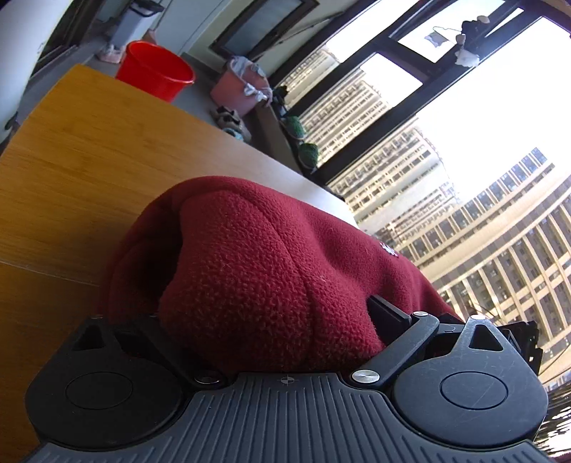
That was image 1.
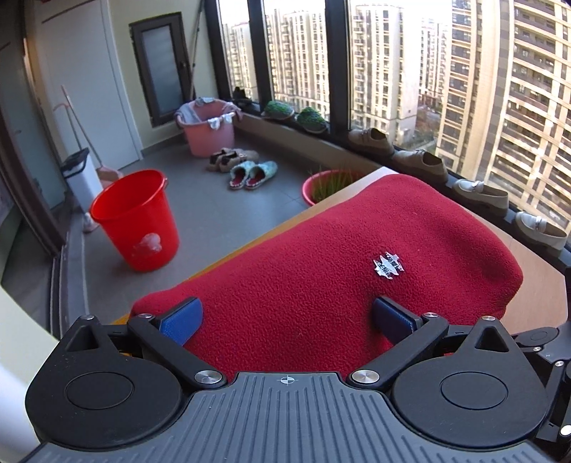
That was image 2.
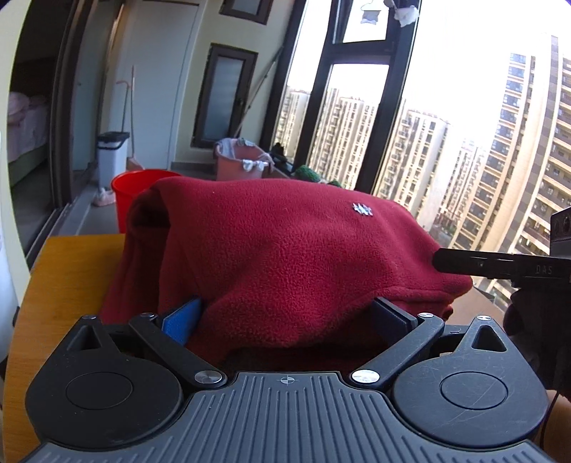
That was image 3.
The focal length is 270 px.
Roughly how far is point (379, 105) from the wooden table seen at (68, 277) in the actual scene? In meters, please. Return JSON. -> {"value_m": 1.44}
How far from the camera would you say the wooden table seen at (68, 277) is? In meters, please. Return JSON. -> {"value_m": 0.20}
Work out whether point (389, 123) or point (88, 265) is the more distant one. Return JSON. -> {"value": "point (389, 123)"}
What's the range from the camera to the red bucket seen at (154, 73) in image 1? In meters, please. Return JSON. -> {"value_m": 0.73}
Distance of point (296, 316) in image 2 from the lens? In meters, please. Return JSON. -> {"value_m": 0.13}
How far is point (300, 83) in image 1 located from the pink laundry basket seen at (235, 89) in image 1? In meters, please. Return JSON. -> {"value_m": 0.64}
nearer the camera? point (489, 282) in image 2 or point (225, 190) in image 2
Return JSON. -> {"value": "point (489, 282) in image 2"}
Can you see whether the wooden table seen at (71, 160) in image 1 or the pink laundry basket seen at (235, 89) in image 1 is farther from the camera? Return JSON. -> {"value": "pink laundry basket"}
